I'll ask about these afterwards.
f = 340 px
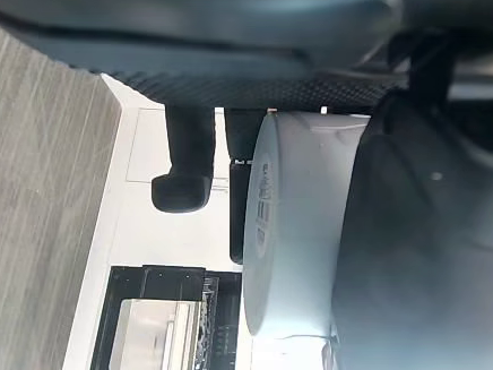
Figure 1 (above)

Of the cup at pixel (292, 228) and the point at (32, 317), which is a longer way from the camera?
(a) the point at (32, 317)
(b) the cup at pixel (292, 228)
a
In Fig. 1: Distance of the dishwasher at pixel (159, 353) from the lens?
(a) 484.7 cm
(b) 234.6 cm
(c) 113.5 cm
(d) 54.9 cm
c
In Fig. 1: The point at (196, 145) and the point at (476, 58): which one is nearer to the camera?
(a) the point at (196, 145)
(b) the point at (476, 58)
b
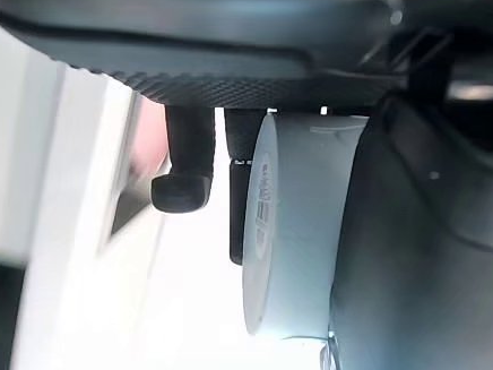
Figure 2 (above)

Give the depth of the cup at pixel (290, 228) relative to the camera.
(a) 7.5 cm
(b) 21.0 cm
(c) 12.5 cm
a
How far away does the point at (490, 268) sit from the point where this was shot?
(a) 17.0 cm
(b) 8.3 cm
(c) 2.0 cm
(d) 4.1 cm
d
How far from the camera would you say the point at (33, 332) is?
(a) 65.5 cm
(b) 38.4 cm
b
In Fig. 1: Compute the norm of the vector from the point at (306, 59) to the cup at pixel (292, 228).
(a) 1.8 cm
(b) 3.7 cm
b
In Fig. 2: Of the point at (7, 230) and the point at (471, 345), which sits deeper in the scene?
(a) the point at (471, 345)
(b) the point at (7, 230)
b
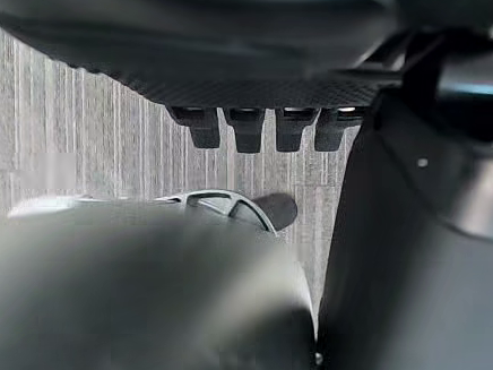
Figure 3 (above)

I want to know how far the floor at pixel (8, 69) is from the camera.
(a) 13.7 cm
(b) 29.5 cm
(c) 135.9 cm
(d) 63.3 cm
d
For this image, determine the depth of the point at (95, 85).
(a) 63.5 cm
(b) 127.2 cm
a
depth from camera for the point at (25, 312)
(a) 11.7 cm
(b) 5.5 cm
b
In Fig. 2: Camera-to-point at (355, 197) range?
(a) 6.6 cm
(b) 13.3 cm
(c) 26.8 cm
a
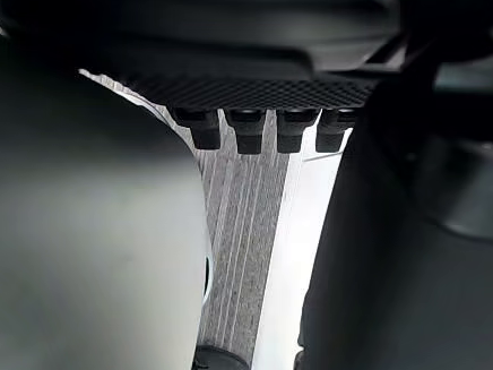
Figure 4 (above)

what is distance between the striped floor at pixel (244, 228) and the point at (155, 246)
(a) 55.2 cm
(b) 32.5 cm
a
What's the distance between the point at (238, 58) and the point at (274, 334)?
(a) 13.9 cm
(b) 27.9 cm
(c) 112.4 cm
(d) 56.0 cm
d
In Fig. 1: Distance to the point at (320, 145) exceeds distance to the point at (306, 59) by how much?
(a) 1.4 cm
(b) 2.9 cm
b
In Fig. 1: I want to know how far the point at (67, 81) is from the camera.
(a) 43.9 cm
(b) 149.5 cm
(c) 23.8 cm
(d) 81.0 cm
b
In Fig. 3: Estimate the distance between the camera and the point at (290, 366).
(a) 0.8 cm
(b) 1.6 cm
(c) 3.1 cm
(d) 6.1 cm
d
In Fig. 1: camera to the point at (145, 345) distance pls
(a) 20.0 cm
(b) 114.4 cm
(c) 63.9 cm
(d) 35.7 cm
b
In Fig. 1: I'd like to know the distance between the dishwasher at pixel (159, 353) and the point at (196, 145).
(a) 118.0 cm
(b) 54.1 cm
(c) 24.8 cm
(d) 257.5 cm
a
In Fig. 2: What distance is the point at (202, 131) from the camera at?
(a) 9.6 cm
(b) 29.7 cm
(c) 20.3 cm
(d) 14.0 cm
d
